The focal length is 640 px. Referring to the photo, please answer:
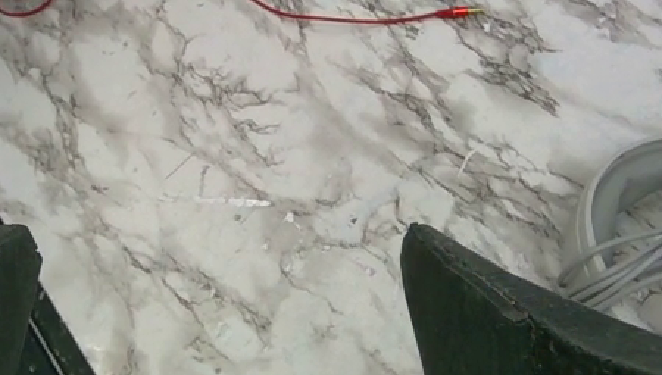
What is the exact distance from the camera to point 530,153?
485 mm

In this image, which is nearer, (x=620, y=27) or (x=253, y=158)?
(x=253, y=158)

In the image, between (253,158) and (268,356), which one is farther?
(253,158)

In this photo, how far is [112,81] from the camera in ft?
1.73

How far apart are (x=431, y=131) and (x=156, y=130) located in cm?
21.7

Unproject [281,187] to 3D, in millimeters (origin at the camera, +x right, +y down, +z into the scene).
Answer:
(-38, 0, 482)

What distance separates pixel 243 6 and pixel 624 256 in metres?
0.35

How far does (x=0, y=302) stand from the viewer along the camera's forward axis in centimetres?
12.0

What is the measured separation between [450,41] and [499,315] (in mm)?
455

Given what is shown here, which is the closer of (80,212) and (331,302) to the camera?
(331,302)

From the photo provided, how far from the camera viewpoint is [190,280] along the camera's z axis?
17.98 inches

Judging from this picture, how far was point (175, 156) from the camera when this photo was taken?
49.6cm

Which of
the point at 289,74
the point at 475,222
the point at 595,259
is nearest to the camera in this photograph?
the point at 595,259

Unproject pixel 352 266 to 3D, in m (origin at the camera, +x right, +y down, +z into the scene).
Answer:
(0.013, 0.055, 0.457)

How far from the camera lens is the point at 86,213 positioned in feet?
1.57

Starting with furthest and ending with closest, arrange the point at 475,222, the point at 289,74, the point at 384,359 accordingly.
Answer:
the point at 289,74 > the point at 475,222 > the point at 384,359

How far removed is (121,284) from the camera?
0.46 metres

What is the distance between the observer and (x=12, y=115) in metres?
0.52

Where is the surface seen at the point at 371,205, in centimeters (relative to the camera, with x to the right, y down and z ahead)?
(2.8, 1.2, 47.4)

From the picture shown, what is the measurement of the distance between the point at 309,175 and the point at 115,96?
183mm

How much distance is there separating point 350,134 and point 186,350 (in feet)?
0.66

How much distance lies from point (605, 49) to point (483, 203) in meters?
0.16

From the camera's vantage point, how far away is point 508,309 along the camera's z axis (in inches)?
3.81
